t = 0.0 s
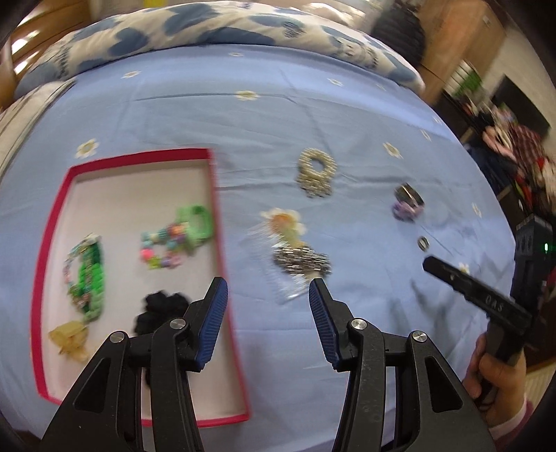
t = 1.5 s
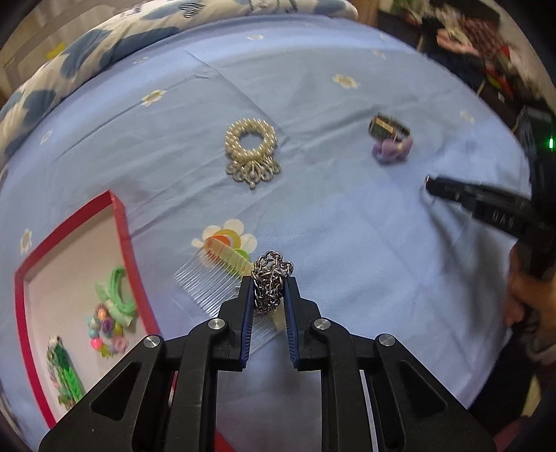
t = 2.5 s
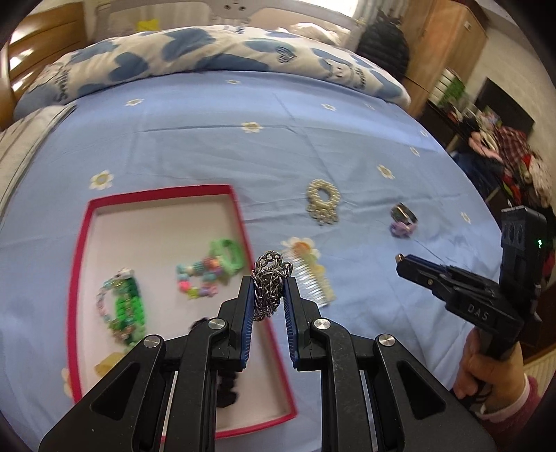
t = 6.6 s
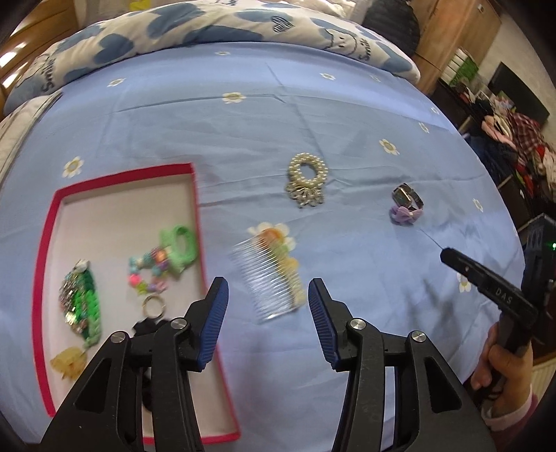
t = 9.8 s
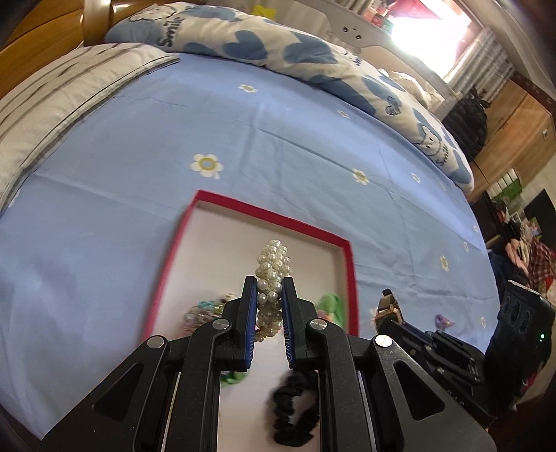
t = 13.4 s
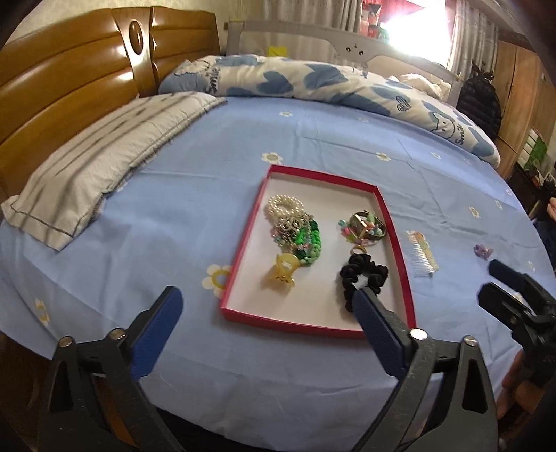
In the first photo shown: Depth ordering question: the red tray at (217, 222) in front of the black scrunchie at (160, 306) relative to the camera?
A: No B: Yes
A: No
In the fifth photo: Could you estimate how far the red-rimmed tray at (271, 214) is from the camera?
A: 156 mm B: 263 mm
B: 263 mm
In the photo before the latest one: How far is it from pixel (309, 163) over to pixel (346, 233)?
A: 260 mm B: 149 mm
B: 149 mm
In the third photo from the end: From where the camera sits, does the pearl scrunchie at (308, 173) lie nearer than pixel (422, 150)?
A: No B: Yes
B: Yes
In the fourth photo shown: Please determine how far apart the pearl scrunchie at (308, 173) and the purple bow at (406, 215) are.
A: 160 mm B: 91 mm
A: 160 mm
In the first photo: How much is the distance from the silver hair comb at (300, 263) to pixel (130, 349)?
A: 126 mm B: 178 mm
B: 178 mm
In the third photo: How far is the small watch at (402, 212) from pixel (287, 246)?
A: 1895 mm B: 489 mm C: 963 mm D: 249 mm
D: 249 mm
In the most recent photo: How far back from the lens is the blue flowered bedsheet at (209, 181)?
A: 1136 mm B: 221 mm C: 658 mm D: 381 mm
D: 381 mm
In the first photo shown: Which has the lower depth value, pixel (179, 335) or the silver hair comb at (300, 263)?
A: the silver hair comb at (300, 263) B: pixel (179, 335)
B: pixel (179, 335)
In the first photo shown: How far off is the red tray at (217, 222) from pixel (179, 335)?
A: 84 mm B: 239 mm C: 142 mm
C: 142 mm
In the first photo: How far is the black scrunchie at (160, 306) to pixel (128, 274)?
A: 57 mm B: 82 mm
A: 57 mm
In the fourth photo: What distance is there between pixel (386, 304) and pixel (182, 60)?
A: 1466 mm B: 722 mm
B: 722 mm
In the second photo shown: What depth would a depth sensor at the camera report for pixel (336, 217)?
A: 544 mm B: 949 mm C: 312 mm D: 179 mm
D: 179 mm
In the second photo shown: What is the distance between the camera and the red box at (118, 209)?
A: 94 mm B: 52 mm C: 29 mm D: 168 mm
D: 168 mm
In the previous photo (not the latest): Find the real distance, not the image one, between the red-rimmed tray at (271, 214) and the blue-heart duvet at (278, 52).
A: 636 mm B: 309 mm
A: 636 mm
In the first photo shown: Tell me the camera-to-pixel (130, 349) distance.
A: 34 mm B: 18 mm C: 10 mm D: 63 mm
D: 63 mm
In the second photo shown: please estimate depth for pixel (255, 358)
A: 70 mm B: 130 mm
B: 130 mm
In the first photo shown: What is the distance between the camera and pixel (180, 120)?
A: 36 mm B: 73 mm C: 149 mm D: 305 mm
D: 305 mm
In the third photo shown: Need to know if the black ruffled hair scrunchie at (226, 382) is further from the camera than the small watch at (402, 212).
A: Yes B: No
B: No
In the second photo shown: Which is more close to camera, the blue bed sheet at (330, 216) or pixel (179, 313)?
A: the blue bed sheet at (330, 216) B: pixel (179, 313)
B: pixel (179, 313)
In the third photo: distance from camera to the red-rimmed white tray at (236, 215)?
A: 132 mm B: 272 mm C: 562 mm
B: 272 mm
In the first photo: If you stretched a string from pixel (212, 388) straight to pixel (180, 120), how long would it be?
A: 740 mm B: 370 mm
B: 370 mm
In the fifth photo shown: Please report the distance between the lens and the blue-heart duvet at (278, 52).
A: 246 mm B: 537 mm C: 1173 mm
B: 537 mm
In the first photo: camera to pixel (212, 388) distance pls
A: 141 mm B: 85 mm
A: 141 mm
